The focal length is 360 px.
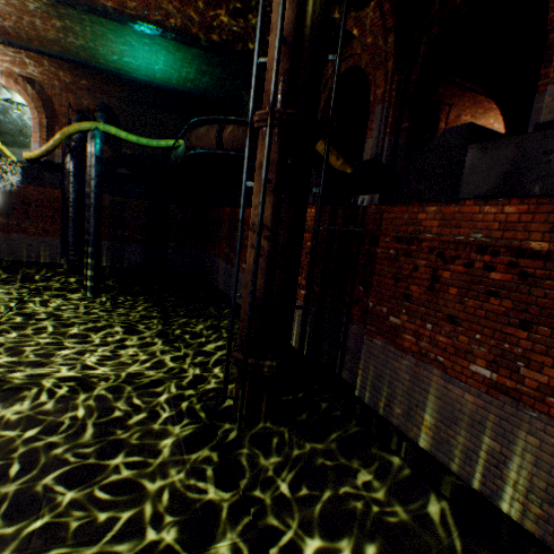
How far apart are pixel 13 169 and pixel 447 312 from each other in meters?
19.6

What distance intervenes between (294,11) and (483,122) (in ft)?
44.9

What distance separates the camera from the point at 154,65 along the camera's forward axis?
15569 millimetres

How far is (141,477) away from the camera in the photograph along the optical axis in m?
5.51

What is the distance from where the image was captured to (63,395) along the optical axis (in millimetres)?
7521

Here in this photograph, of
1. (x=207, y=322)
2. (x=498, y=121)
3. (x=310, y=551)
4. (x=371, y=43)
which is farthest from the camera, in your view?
(x=498, y=121)

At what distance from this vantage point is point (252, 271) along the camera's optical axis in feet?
20.3

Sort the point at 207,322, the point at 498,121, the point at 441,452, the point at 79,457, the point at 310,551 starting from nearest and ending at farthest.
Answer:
1. the point at 310,551
2. the point at 441,452
3. the point at 79,457
4. the point at 207,322
5. the point at 498,121

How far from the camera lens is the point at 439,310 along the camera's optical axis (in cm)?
500

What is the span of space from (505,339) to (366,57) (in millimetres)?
9737

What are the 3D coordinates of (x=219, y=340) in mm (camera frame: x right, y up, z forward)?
(-1717, -1995, 11070)

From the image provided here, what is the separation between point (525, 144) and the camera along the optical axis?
3999mm

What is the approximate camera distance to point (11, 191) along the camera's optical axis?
57.1ft

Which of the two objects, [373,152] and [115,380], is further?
[373,152]

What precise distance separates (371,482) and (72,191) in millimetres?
17745

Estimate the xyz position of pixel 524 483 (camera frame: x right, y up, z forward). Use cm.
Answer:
(273, -228, 374)

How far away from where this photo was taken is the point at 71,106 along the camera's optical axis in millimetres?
19116

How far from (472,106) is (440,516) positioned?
52.1ft

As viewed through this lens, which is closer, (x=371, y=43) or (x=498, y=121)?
(x=371, y=43)

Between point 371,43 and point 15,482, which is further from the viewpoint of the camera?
point 371,43

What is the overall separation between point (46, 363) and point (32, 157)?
43.2 feet

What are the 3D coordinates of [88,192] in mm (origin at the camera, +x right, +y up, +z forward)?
(-7957, 3510, 16022)

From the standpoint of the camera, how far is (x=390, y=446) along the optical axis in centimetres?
542
